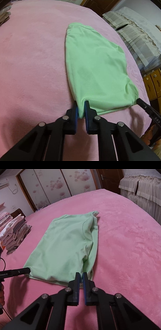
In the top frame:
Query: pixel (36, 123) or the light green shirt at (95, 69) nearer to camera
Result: pixel (36, 123)
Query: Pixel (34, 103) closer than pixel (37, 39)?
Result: yes
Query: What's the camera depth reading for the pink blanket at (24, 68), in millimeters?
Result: 123mm
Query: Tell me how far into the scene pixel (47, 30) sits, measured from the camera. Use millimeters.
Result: 198mm
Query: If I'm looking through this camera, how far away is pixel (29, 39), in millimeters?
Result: 154mm
